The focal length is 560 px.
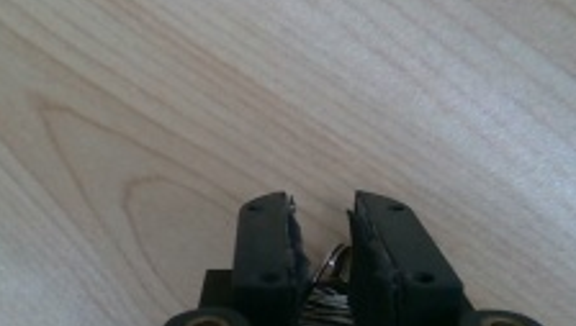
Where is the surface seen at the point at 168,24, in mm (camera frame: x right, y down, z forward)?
(-27, -31, 129)

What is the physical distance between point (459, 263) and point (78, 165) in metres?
0.087

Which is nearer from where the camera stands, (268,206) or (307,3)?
(268,206)

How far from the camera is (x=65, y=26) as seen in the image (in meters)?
0.133

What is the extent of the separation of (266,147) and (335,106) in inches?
0.69

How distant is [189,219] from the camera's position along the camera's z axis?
124mm

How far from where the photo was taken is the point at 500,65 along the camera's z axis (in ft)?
0.388

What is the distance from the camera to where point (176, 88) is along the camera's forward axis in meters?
0.127

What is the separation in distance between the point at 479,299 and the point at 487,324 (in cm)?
4.6

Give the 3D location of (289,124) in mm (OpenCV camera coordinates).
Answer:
(0, -8, 123)

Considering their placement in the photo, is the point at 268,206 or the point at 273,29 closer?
the point at 268,206

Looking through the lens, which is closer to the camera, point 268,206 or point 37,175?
point 268,206

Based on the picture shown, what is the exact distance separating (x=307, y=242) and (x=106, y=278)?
1.92 inches

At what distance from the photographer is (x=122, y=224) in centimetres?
12.6

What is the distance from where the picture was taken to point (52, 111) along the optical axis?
131mm

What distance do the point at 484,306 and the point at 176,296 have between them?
0.216 ft

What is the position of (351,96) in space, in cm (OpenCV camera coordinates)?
(1.3, -1.4, 12.2)

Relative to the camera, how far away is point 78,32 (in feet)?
0.434

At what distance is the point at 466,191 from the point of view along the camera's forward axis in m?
0.116

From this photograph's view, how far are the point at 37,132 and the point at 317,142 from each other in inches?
2.61

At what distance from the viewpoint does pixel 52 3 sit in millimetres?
134
